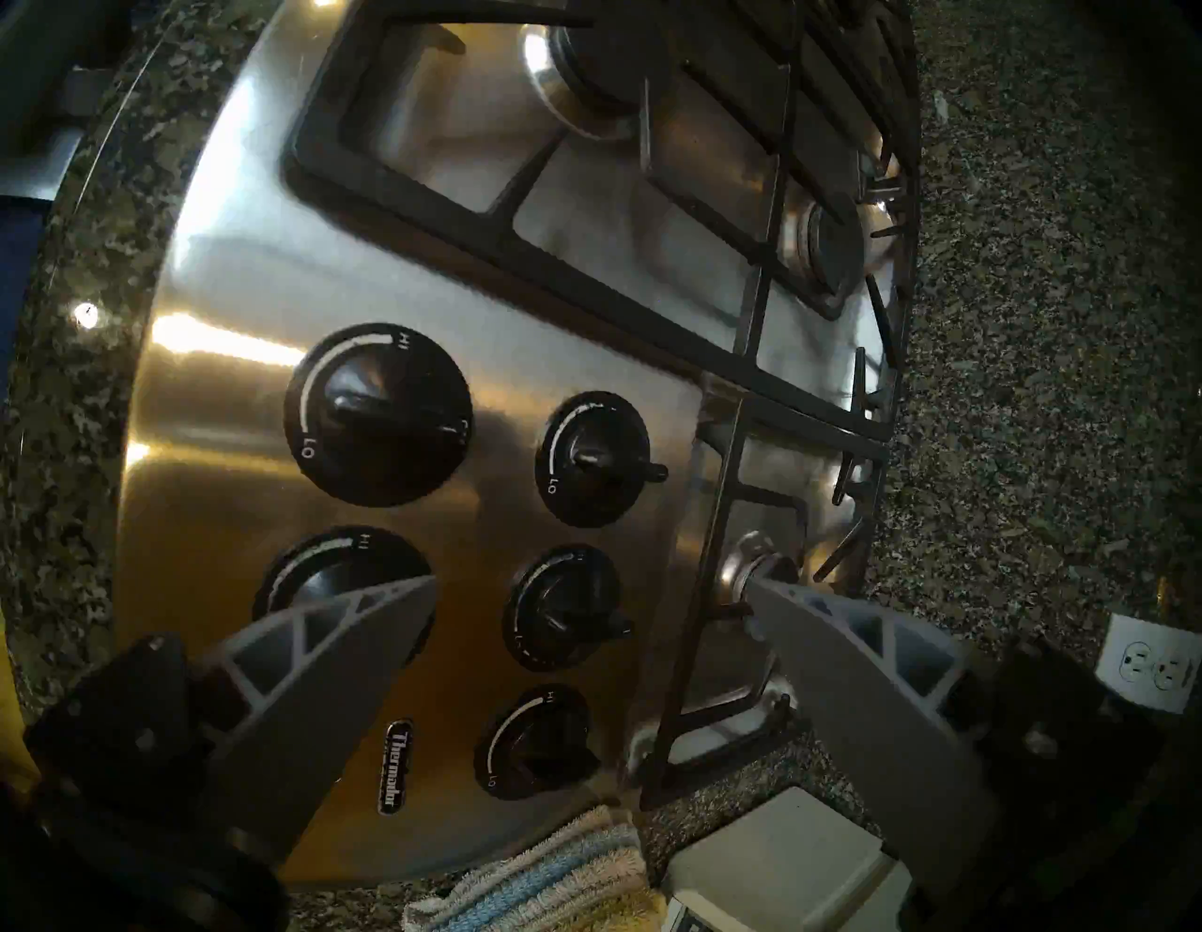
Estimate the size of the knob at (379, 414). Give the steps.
Real size: about 6.8 cm
Edge pixels: (286, 437), (470, 393)
Size in pixels = sqrt((470 - 286)^2 + (437 - 393)^2) = 189 px
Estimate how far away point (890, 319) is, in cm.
39.3
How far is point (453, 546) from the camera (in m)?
0.191
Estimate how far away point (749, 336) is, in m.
0.256
